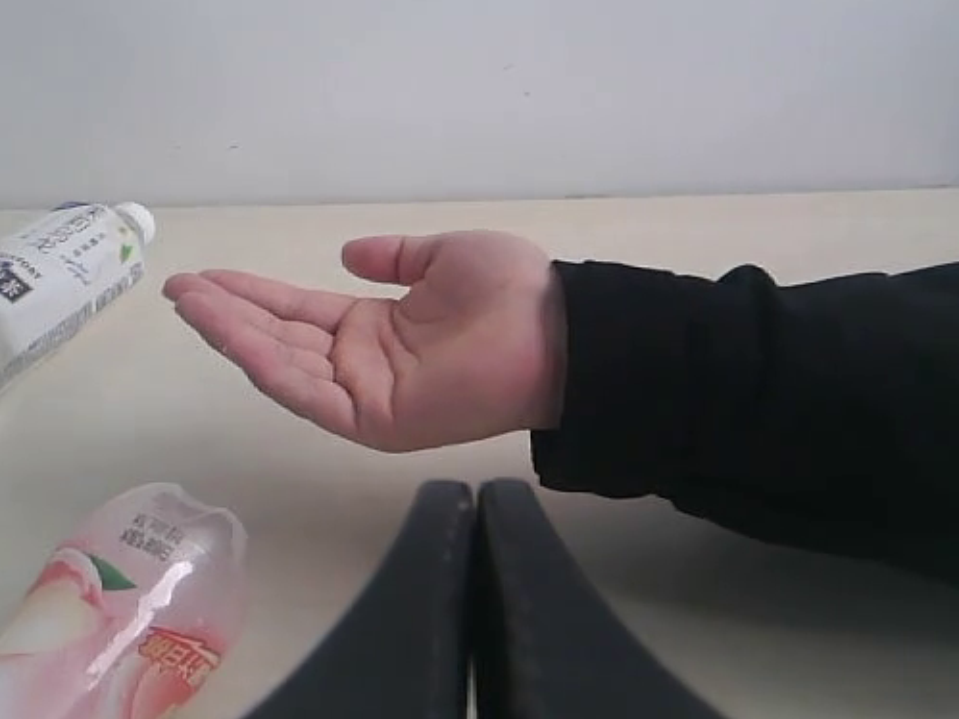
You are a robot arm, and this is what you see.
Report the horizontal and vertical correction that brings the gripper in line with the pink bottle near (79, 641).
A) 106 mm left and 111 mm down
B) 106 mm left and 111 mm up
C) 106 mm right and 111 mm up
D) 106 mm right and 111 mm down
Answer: A)
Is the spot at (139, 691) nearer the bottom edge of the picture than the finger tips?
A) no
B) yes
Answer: B)
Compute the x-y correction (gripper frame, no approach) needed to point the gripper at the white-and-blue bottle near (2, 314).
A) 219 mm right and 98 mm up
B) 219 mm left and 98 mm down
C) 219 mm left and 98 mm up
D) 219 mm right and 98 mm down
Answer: B)
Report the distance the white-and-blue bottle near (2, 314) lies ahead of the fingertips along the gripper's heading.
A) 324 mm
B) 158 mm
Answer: A)
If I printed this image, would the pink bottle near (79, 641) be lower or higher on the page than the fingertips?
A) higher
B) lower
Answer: B)
